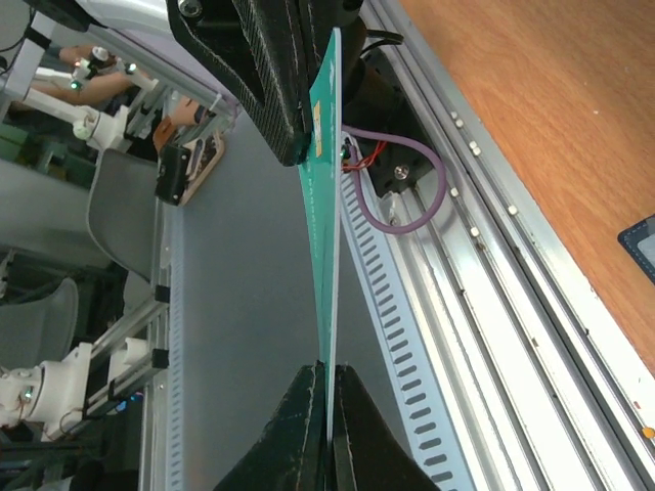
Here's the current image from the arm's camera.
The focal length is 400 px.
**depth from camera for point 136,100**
It's 46.1 in away.

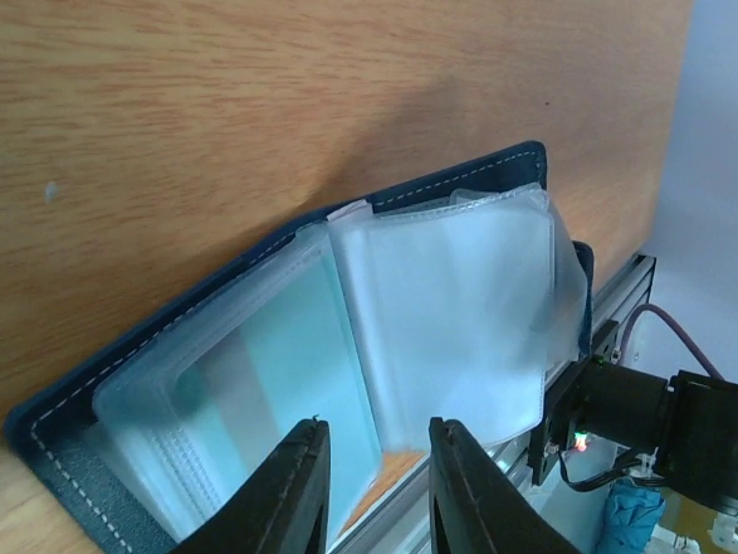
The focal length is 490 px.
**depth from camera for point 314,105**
It's 5.2 in away.

